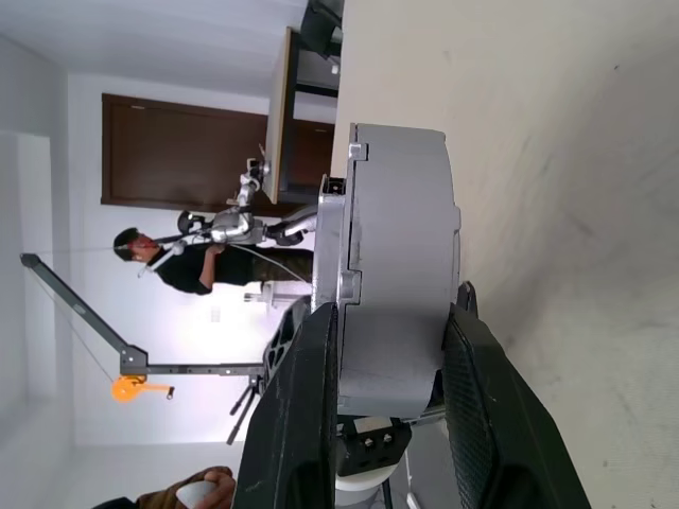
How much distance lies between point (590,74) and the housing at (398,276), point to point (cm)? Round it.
14

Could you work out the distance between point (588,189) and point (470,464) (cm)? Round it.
14

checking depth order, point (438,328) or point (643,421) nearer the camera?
point (438,328)

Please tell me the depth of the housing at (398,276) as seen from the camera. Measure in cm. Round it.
9

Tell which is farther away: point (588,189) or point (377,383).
point (588,189)

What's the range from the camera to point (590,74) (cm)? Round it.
16

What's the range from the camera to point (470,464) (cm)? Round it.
7

